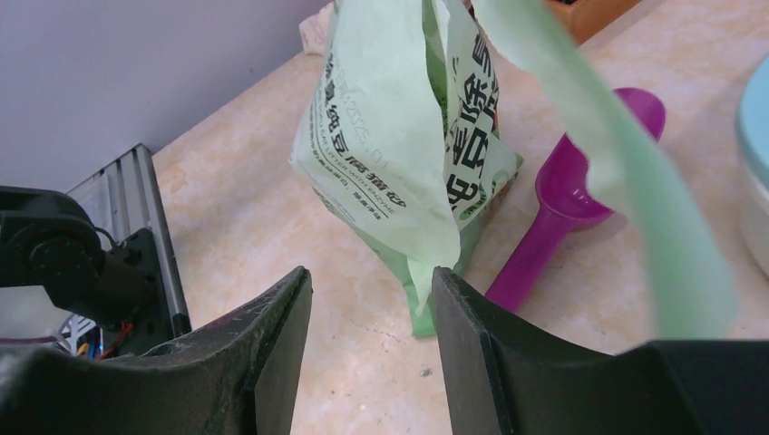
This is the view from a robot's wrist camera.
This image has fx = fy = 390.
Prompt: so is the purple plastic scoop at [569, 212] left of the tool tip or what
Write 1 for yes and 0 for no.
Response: 0

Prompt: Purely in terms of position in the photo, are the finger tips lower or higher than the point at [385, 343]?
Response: higher

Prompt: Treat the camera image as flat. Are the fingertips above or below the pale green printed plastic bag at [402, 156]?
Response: below

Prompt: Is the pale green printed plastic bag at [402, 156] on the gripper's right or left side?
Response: right

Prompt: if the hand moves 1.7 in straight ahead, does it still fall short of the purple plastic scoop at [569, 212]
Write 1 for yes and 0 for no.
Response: 1

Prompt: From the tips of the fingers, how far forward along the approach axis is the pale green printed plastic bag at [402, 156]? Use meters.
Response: 0.044 m

